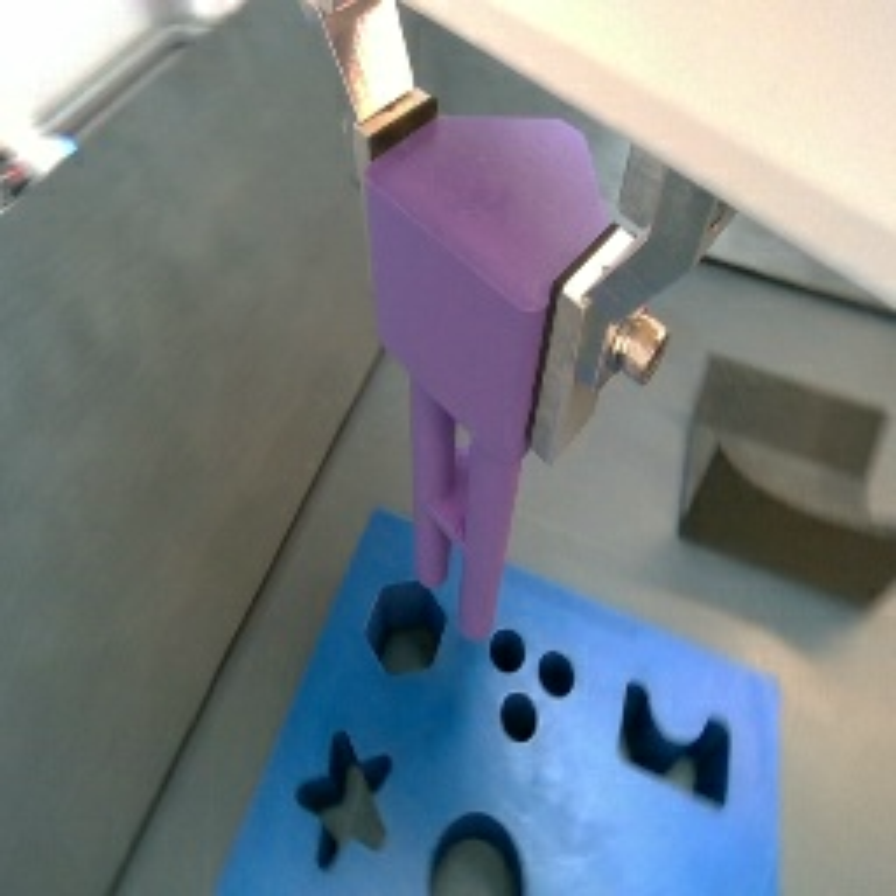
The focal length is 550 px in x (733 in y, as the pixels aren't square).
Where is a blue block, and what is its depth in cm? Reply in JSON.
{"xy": [593, 789], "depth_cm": 25.6}
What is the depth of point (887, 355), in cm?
44.7
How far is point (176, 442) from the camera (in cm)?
32.4
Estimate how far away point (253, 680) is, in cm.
33.5
